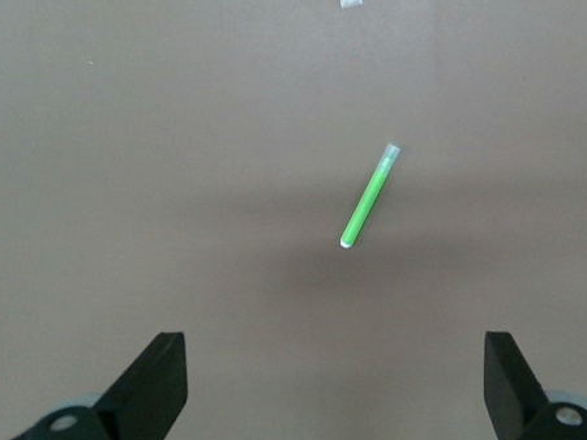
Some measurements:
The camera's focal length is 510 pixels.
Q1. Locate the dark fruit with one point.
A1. I don't see a dark fruit.

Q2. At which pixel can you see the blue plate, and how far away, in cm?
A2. I'd need a view that shows the blue plate, and this one doesn't.

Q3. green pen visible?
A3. yep

